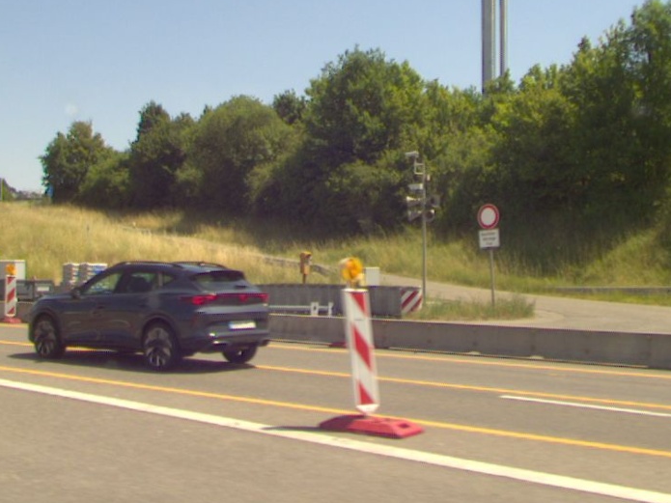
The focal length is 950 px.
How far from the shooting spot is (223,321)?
40.7 feet

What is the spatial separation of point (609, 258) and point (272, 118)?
3616 cm

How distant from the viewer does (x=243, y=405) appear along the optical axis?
32.6ft

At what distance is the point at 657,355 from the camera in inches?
596

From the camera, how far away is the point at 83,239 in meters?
55.9

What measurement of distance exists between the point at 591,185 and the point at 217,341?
120ft

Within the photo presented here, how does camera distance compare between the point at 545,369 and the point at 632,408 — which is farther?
the point at 545,369

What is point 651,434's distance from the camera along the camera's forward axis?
869 cm

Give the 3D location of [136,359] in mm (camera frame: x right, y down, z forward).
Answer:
(-3137, 1643, 14761)

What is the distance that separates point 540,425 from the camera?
29.6ft

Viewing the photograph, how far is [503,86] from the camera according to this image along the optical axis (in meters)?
60.6

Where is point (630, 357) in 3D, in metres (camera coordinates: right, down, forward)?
(4.69, 1.63, 15.37)

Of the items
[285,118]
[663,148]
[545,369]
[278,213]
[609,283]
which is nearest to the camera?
[545,369]

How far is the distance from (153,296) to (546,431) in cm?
664

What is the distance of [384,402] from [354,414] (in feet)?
3.59

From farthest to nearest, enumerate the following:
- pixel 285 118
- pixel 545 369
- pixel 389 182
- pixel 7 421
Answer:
1. pixel 285 118
2. pixel 389 182
3. pixel 545 369
4. pixel 7 421

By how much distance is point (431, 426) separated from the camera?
29.2ft

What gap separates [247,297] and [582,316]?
20.3 metres

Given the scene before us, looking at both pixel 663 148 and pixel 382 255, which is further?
pixel 382 255

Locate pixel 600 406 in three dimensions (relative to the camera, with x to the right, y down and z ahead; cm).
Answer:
(285, 162, 1044)

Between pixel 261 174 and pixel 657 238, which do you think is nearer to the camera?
pixel 657 238

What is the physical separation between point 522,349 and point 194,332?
6245 millimetres

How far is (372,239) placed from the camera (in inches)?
2086
